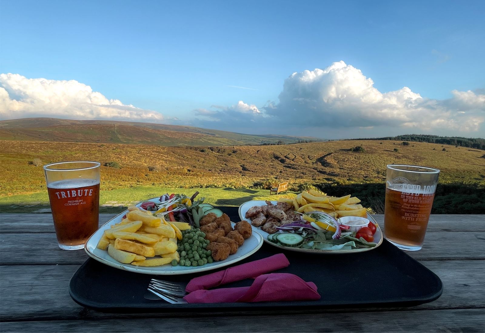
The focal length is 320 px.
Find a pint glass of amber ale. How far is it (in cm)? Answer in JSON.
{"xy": [74, 201], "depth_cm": 51.6}
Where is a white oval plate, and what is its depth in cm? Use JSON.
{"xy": [166, 268], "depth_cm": 42.5}
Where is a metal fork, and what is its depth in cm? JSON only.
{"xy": [168, 296], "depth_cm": 37.0}
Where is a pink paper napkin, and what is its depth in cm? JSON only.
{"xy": [260, 291], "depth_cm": 34.4}
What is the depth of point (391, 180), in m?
0.557
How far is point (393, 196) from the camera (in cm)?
54.7
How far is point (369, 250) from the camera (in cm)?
50.3
